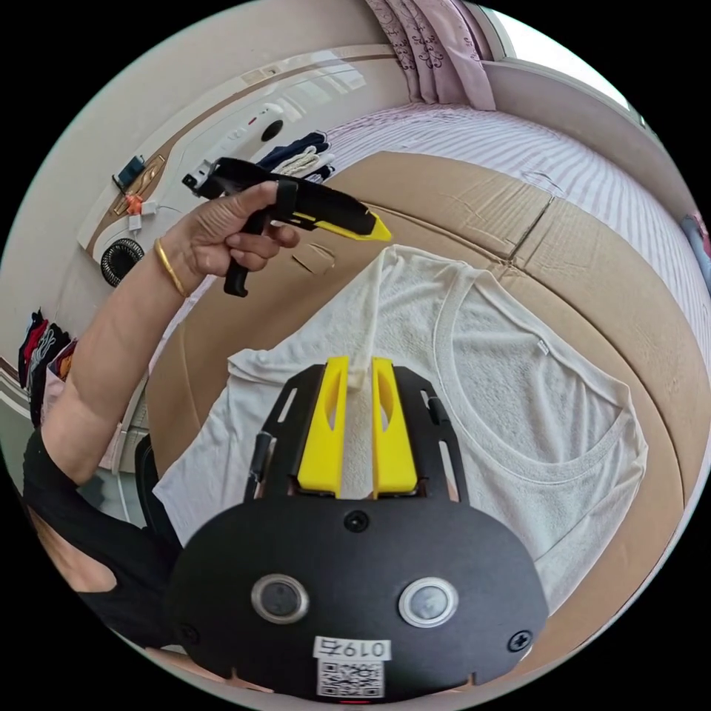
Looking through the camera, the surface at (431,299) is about 27.2 centimetres away.
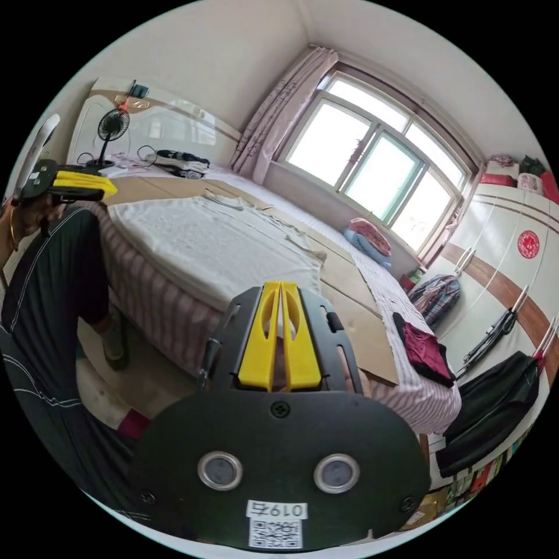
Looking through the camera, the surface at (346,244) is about 194.7 centimetres away.
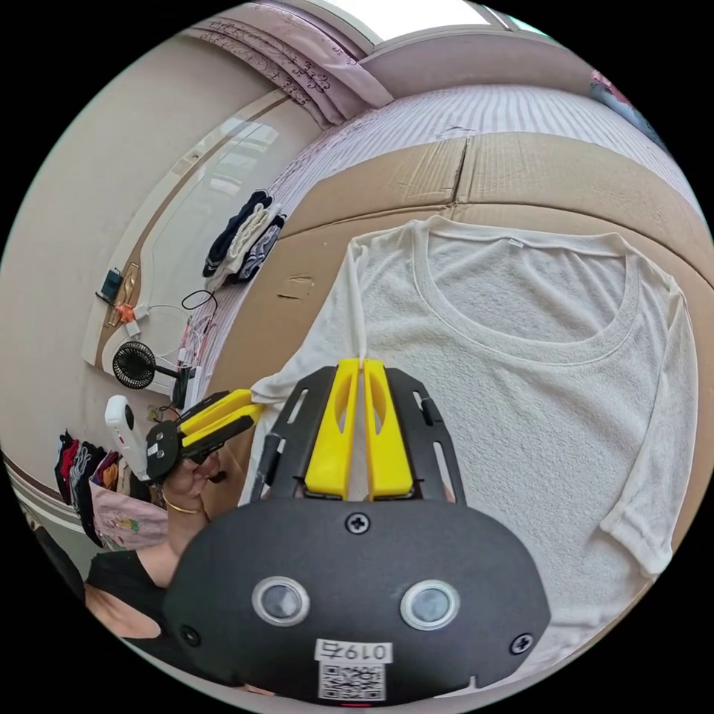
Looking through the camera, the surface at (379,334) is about 27.0 centimetres away.
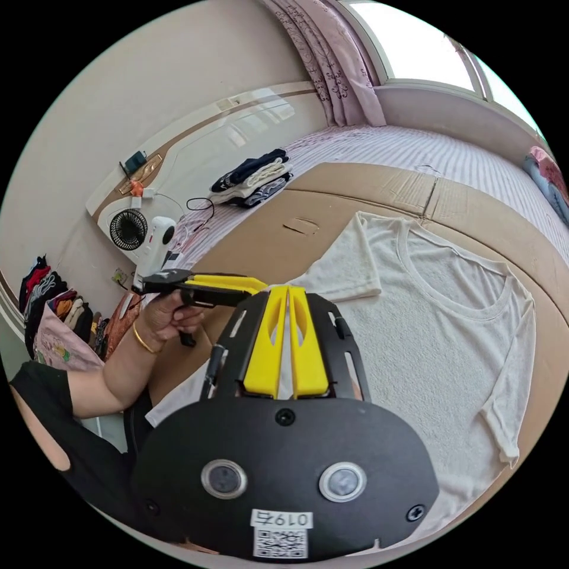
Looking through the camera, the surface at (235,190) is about 75.0 centimetres away.
